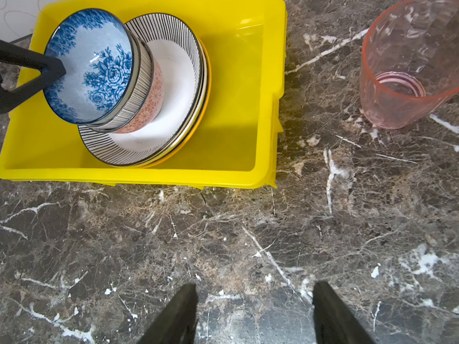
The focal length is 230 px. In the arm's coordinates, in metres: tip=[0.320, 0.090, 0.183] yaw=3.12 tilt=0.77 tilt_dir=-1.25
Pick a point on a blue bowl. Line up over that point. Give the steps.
Blue bowl: at (89, 42)
Going straight down, the gripper lands at: (300, 252)
Error right in the picture ≈ -0.222 m
Error up in the picture ≈ 0.228 m
Picture right, in the arm's axes = (cos(yaw), sin(yaw)) = (cos(3.12), sin(3.12)) = (-1.000, 0.022)
Picture up, in the arm's axes = (-sin(yaw), cos(yaw)) = (-0.022, -1.000)
Move = error right × picture right + error up × picture up = -0.222 × (-1.000, 0.022) + 0.228 × (-0.022, -1.000) = (0.217, -0.233) m
Goal = tip + move = (0.320, 0.090) + (0.217, -0.233) = (0.537, -0.143) m
Length of the move = √(0.217² + (-0.233)²) = 0.318 m
Lined up already (within 0.02 m)? 0.318 ≥ 0.02, so no
